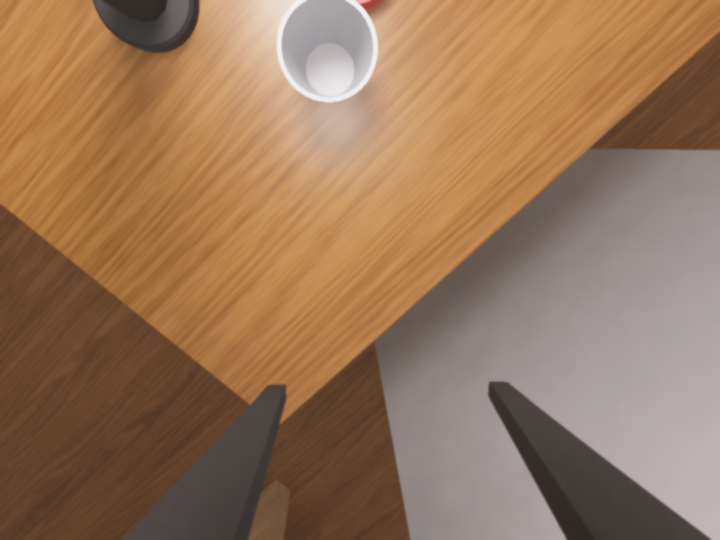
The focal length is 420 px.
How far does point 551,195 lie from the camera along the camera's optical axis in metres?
1.06

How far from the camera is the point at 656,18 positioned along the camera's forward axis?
1.382 ft

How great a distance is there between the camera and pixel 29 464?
4.788ft

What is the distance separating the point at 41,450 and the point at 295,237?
155.6 cm

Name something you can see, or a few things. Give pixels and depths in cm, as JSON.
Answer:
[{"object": "cup", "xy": [326, 47], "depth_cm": 41.1}]

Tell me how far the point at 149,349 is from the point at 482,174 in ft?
4.15

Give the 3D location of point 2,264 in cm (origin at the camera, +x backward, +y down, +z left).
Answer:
(-126.3, -1.5, 106.3)

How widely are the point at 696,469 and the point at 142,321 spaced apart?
136.9 cm

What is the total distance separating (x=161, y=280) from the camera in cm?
47.2

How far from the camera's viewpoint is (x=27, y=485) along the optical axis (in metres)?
1.48

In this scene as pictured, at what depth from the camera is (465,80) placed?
0.43 m

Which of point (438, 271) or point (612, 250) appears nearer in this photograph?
point (438, 271)

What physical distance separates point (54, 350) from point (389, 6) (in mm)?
1462

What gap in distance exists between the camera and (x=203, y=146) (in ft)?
1.43

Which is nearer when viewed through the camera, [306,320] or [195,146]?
[195,146]

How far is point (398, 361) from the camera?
1018mm

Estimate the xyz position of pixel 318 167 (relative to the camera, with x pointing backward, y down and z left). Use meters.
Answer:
(-0.446, -0.108, 0.043)

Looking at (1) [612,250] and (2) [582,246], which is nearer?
(1) [612,250]
